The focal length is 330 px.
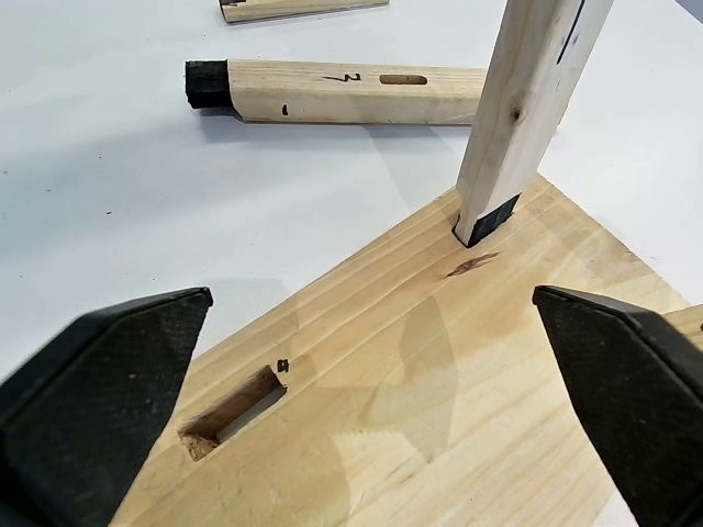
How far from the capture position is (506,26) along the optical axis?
104mm

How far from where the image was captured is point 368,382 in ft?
0.430

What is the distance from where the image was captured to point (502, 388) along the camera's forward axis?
0.134 metres

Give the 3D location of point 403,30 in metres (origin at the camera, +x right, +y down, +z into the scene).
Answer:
(0.032, -0.205, 0.276)

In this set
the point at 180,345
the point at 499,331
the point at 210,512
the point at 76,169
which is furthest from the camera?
the point at 76,169

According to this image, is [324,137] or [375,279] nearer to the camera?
[375,279]

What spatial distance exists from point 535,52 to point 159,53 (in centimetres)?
26.0

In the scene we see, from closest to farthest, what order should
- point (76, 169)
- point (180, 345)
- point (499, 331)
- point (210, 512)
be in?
1. point (180, 345)
2. point (210, 512)
3. point (499, 331)
4. point (76, 169)

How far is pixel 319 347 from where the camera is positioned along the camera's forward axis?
0.448 feet

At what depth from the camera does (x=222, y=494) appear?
111 mm

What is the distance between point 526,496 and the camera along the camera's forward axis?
12.1 cm

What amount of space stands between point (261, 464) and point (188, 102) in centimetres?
22.5

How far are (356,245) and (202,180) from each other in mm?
100

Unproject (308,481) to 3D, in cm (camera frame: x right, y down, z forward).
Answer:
(-1.9, 6.9, 11.5)

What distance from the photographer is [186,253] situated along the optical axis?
0.177m

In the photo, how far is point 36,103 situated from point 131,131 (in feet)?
0.227

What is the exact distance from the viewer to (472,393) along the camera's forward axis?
0.435ft

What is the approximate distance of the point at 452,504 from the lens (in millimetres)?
117

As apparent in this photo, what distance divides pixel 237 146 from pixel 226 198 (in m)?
0.040

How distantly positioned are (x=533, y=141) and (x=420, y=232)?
2.36 inches

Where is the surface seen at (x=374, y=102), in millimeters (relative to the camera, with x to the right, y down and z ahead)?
(6, -112, 212)

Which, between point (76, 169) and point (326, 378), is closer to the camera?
point (326, 378)

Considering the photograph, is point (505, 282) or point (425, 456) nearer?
point (425, 456)
